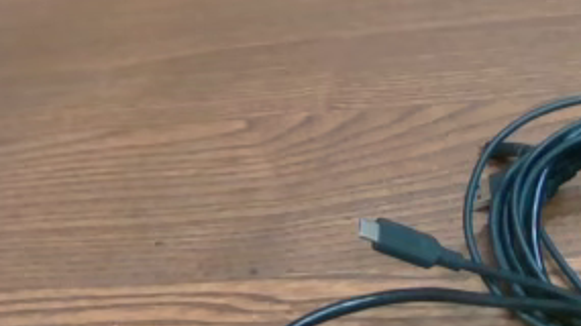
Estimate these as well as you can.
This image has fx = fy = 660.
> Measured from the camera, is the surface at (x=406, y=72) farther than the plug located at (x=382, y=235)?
Yes.
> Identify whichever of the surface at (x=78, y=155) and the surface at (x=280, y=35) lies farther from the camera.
The surface at (x=280, y=35) sits farther back.
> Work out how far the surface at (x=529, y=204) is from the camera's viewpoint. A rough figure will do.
The camera is 270 millimeters from the surface at (x=529, y=204).
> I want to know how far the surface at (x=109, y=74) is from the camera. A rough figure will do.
The depth is 469 millimeters.
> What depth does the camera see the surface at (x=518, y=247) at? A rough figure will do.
Close to 258 millimeters.
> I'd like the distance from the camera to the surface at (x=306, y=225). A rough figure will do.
Approximately 317 millimeters.
